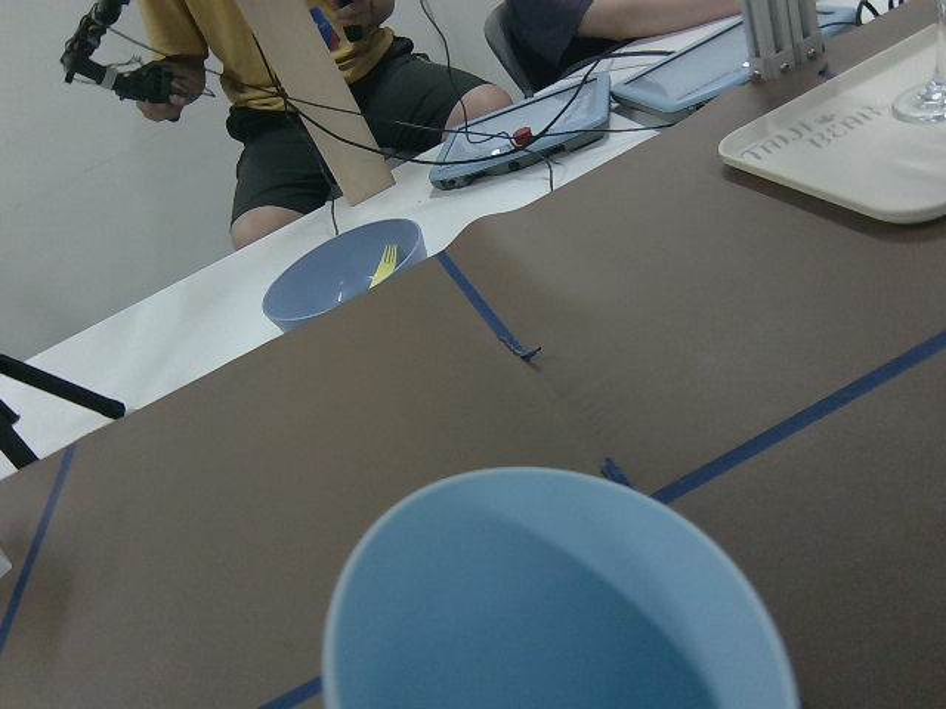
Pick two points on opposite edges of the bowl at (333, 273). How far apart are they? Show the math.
Physical span ≈ 19.5 cm
Opposite edges: (264, 308), (419, 228)
Apparent span = √((419 - 264)² + (308 - 228)²) = 174 px
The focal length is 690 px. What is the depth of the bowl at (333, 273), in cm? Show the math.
Distance from the camera = focal length × physical span / apparent span = 690 × 19.5 / 174 = 77.3 cm
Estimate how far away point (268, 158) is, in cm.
141.7
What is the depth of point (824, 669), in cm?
25.5
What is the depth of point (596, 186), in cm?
65.4
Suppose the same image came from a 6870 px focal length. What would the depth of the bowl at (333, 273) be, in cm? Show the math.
Distance from the camera = focal length × physical span / apparent span = 6870 × 19.5 / 174 = 769.9 cm
